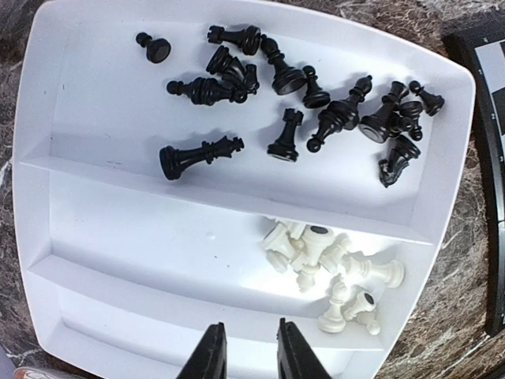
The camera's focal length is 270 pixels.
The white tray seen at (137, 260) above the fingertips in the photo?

Yes.

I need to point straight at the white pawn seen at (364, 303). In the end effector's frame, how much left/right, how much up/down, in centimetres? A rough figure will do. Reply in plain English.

Aligning the claw with the white pawn seen at (364, 303) in the tool frame takes 8 centimeters to the right and 5 centimeters down.

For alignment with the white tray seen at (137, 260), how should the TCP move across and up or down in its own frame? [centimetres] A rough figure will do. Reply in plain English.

Move the gripper 8 centimeters to the left and 3 centimeters down.

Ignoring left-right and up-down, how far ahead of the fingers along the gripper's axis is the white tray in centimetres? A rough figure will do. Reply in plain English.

Still 8 centimeters.

